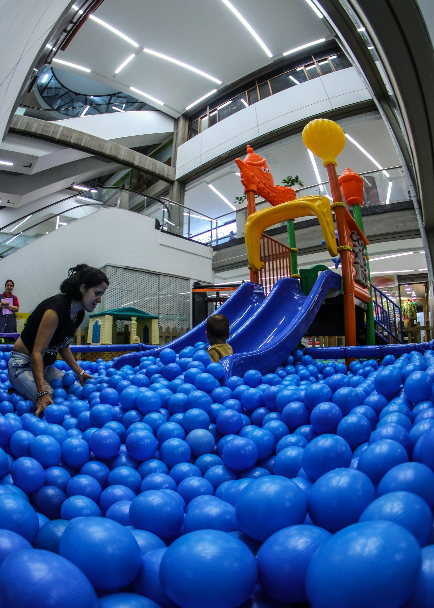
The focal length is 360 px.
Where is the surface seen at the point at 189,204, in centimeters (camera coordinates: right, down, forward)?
(-94, -344, 1243)

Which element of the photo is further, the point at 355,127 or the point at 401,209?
the point at 355,127

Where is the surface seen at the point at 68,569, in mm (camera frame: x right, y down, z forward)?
(-173, 309, 421)

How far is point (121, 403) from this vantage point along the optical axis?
143 centimetres

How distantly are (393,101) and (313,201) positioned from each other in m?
1.37

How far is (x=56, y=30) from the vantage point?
7.62 feet

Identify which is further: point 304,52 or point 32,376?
point 304,52

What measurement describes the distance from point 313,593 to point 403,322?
27.7 ft

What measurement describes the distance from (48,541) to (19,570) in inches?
11.1

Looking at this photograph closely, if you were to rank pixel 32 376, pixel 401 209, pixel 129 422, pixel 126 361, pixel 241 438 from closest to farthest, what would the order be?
1. pixel 241 438
2. pixel 129 422
3. pixel 32 376
4. pixel 126 361
5. pixel 401 209

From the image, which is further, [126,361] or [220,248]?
[220,248]

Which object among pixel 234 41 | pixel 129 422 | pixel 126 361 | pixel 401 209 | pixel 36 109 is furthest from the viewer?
pixel 36 109

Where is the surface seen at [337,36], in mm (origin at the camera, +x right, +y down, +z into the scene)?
(1400, -3118, 4203)

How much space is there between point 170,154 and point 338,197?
9597 mm

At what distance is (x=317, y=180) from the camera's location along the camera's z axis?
1114cm

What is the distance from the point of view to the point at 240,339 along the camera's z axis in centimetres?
279

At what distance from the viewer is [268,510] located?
1.86 ft

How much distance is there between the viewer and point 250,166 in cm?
400

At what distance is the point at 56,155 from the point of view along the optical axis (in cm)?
976

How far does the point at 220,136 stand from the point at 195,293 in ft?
19.0

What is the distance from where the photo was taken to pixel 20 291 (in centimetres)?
610

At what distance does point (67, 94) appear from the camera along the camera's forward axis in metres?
12.0

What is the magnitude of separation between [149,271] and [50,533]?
23.0ft
